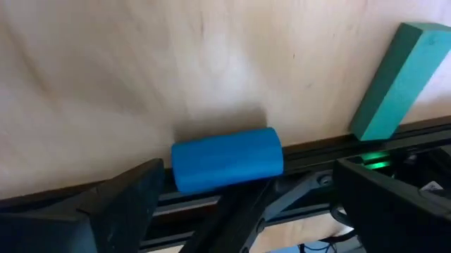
The true width of the small blue cylinder is 0.028 m.
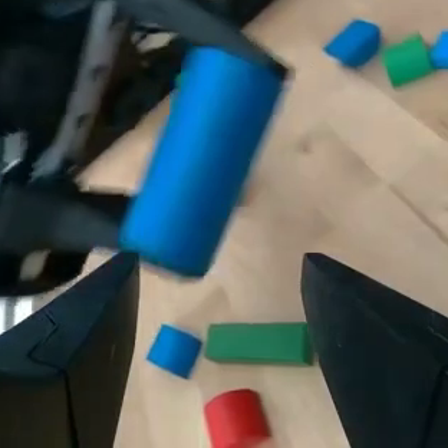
The true width of the blue cylinder @ (224, 104) is 0.028 m.
